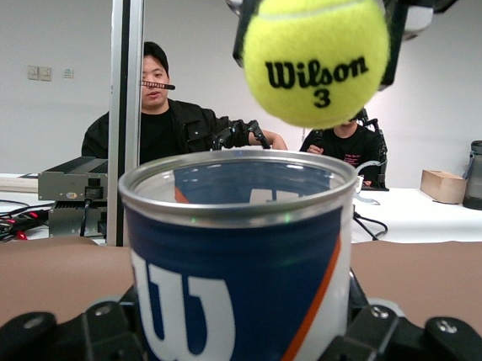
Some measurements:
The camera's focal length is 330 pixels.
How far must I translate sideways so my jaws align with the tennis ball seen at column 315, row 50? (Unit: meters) right 0.029 meters
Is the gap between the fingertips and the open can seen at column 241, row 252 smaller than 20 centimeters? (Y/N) Y
